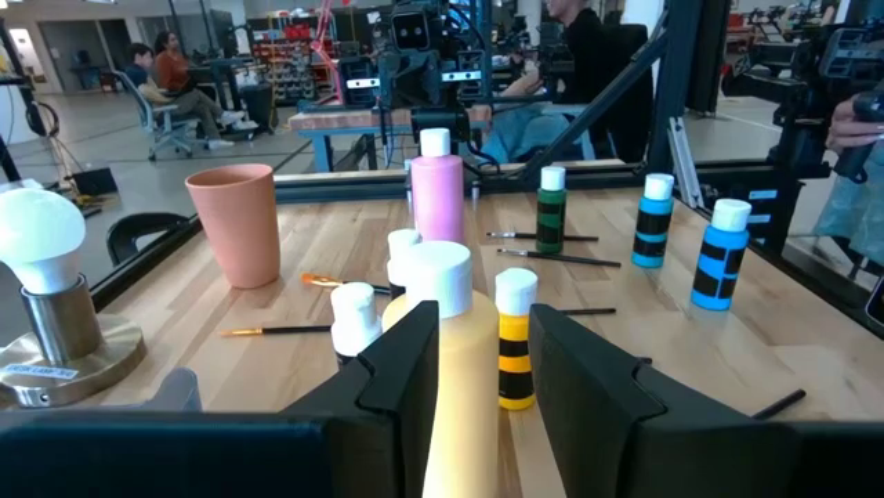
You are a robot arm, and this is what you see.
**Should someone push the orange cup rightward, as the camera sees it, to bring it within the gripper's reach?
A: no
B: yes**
B

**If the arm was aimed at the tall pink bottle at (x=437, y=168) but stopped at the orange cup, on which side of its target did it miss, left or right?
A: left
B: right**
A

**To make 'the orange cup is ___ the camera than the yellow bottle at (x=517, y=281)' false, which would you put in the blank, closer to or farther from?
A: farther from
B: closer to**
B

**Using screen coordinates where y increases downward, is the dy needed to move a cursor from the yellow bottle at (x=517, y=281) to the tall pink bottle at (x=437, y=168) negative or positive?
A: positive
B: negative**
B

